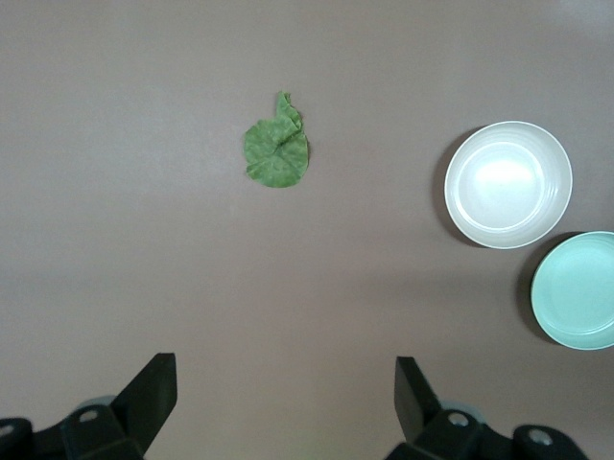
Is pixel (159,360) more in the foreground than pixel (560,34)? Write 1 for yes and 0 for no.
1
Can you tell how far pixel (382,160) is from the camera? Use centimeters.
59.4
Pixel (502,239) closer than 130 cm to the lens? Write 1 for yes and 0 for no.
1
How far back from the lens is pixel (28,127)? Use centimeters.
59.2
